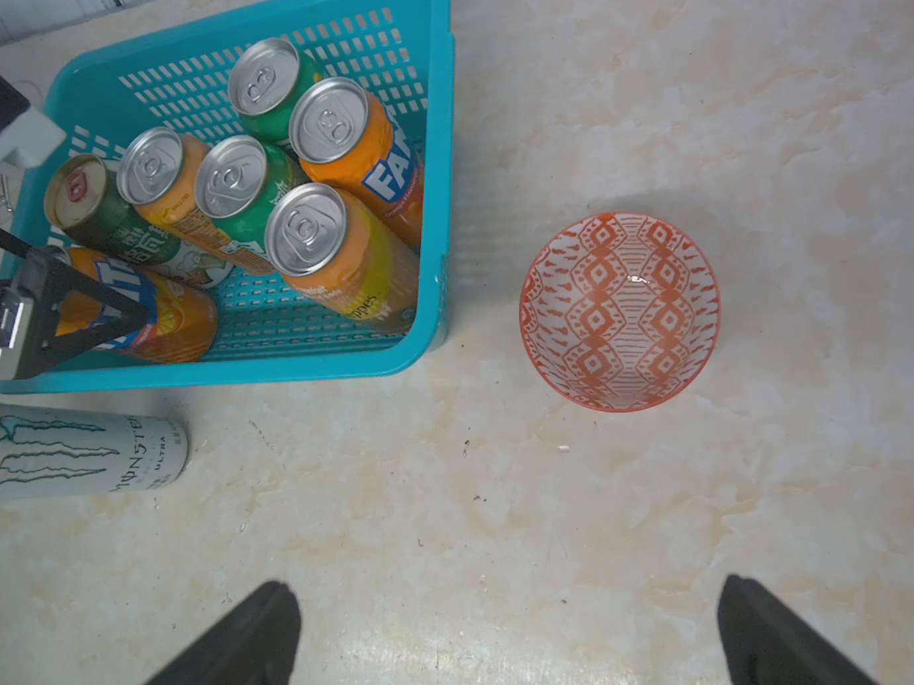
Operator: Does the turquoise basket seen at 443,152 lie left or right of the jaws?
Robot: Left.
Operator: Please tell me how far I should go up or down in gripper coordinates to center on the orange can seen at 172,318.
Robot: Down by 57 millimeters.
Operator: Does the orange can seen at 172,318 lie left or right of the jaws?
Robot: Left.
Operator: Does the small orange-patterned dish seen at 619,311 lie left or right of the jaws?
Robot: Right.
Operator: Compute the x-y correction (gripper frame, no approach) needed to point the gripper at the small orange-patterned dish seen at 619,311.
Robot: Right by 72 millimeters; down by 36 millimeters.
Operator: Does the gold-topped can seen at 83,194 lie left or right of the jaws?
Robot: Left.
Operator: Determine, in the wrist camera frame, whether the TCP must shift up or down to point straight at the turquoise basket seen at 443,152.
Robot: Up.
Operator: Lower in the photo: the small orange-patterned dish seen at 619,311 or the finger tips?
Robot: The finger tips.
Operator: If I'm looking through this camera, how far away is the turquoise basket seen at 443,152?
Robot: 254 millimeters.
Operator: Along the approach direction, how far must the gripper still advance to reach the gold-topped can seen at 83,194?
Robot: 249 millimeters.
